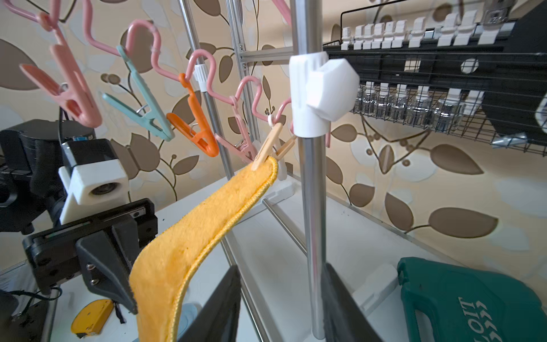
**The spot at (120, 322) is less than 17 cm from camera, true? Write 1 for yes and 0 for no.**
0

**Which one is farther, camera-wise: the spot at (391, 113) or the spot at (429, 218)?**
The spot at (429, 218).

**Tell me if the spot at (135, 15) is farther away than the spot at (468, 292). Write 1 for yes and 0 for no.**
1

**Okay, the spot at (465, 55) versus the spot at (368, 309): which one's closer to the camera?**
The spot at (465, 55).

